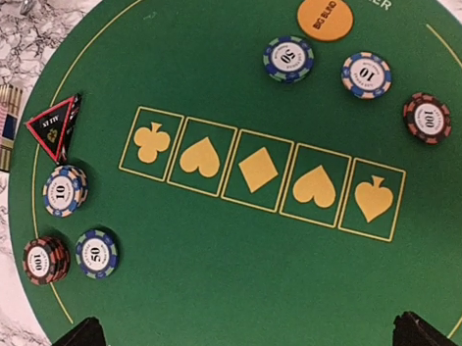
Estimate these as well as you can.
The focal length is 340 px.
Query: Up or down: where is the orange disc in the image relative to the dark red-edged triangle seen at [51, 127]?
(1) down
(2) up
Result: 2
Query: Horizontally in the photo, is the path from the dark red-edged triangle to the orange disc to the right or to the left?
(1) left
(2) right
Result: 2
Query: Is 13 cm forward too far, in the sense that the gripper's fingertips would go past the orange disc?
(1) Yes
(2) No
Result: 2
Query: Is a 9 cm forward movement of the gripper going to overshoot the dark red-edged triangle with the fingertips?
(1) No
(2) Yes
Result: 1
